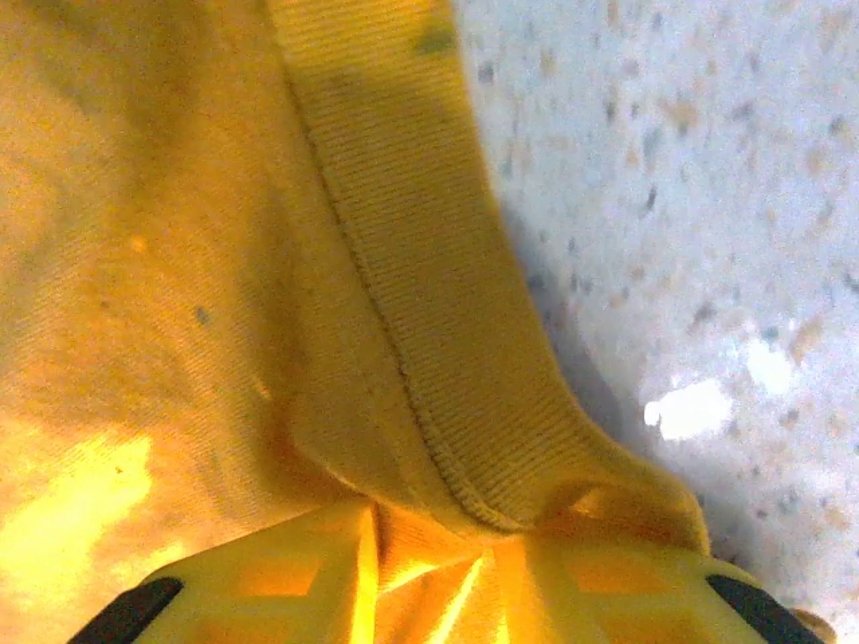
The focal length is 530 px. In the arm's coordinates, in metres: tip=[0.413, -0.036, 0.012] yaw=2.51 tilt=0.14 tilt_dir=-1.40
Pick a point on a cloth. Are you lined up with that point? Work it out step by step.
Cloth: at (266, 314)
Where the gripper would land: (439, 522)
Offset right in the picture ~ -0.025 m
Offset up in the picture ~ 0.040 m
Picture right, in the arm's axes = (cos(yaw), sin(yaw)) = (cos(2.51), sin(2.51)) = (-0.807, 0.590)
Picture up, in the arm's axes = (-sin(yaw), cos(yaw)) = (-0.590, -0.807)
Move = offset right * picture right + offset up * picture up = -0.025 * (-0.807, 0.590) + 0.040 * (-0.590, -0.807) = (-0.003, -0.047) m
New position = tip + move = (0.413, -0.036) + (-0.003, -0.047) = (0.410, -0.083) m
Distance to move = sqrt((-0.003)**2 + (-0.047)**2) = 0.047 m
Lined up (within 0.02 m)? 0.047 >= 0.02, so no
